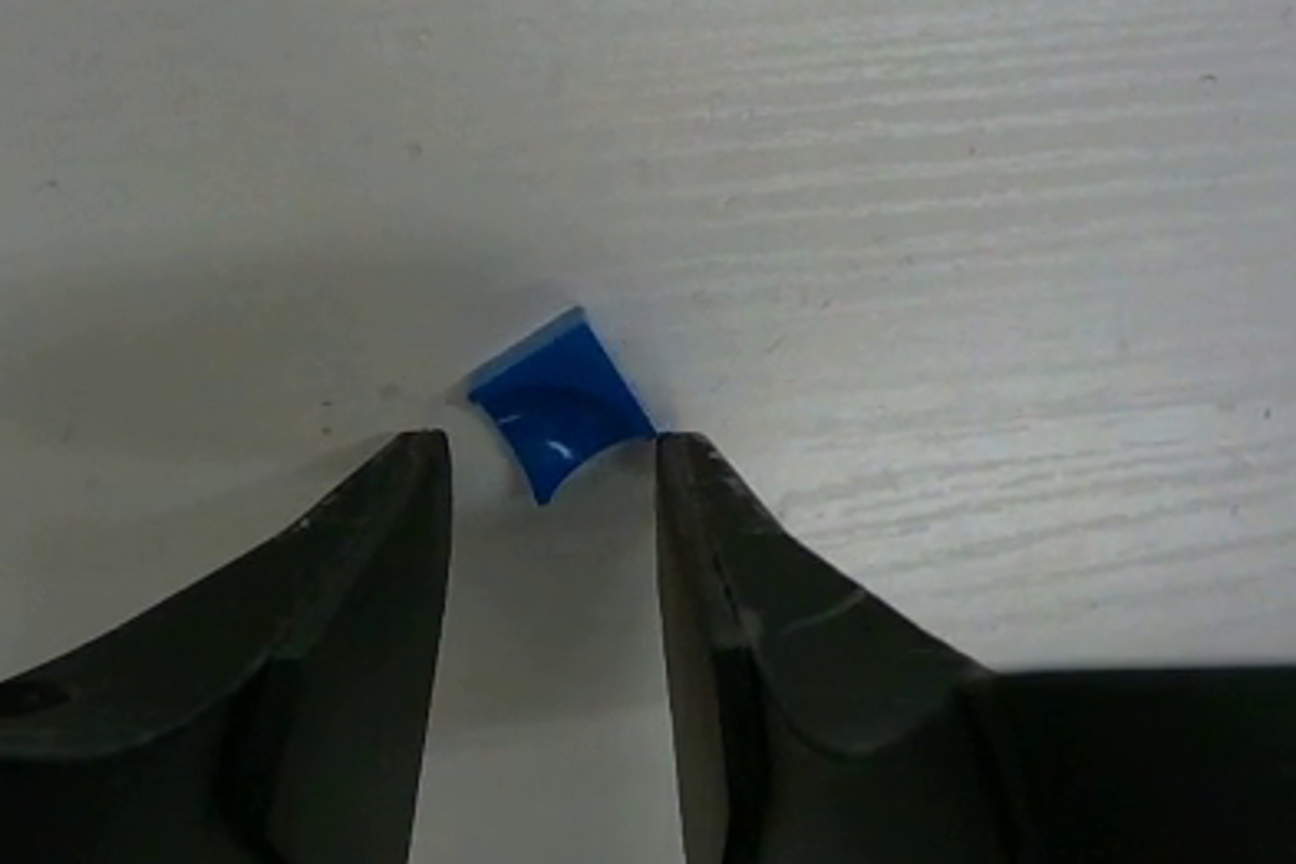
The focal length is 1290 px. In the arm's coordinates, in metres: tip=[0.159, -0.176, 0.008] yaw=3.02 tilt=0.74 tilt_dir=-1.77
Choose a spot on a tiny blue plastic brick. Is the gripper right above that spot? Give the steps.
Tiny blue plastic brick: at (558, 397)
Where the gripper would land: (570, 459)
Offset right in the image ~ -0.002 m
Offset up in the image ~ 0.008 m
Image right, in the arm's axes = (cos(yaw), sin(yaw)) = (cos(3.02), sin(3.02)) = (-0.993, 0.121)
Image up, in the arm's axes = (-sin(yaw), cos(yaw)) = (-0.121, -0.993)
Move = offset right * image right + offset up * image up = -0.002 * (-0.993, 0.121) + 0.008 * (-0.121, -0.993) = (0.001, -0.008) m
New position = tip + move = (0.159, -0.176) + (0.001, -0.008) = (0.160, -0.184) m
Length of the move = sqrt(0.001**2 + (-0.008)**2) = 0.008 m
Lined up (within 0.02 m)? 0.008 < 0.02, so yes
